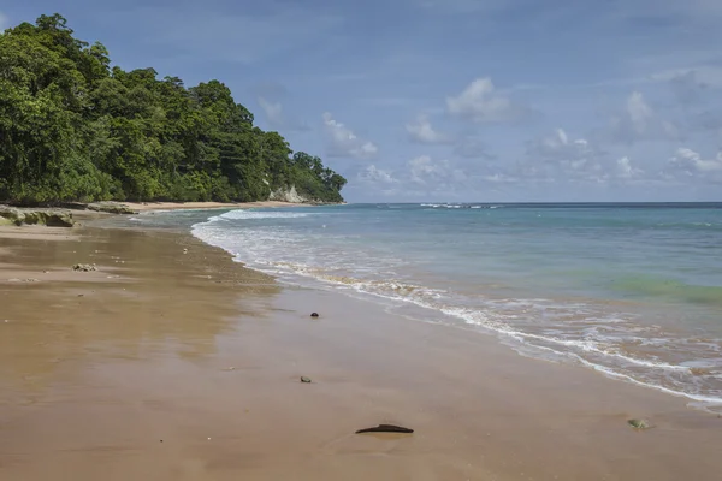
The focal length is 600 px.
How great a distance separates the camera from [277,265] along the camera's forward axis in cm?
1470

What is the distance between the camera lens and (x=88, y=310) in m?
7.17

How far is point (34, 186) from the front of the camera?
34.2 m

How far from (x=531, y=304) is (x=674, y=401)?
475cm

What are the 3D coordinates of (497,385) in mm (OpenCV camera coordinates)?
(1112, 1180, 4844)

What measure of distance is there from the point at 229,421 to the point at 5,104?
1125 inches

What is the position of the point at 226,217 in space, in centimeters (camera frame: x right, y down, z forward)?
(-1137, -199, 5044)

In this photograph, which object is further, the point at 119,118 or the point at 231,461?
the point at 119,118

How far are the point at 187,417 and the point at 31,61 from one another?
4101 centimetres

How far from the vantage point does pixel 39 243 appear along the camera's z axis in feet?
54.3

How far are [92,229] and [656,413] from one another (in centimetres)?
2536

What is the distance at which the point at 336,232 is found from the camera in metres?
31.5

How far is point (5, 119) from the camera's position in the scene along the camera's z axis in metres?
26.8

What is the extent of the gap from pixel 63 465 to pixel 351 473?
145 cm

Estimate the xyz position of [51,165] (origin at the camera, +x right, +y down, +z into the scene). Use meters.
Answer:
(-15.91, -3.86, 30.56)

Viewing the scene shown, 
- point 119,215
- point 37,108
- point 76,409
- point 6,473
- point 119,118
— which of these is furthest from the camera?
point 119,118

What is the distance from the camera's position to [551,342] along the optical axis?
6.69m

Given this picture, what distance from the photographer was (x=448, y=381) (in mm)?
4914

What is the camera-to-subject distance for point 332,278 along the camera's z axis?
12.4 m

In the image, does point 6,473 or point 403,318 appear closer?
point 6,473

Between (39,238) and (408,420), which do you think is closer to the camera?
(408,420)

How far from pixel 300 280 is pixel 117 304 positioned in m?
4.49

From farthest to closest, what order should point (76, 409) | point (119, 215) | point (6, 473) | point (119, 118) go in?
point (119, 118)
point (119, 215)
point (76, 409)
point (6, 473)
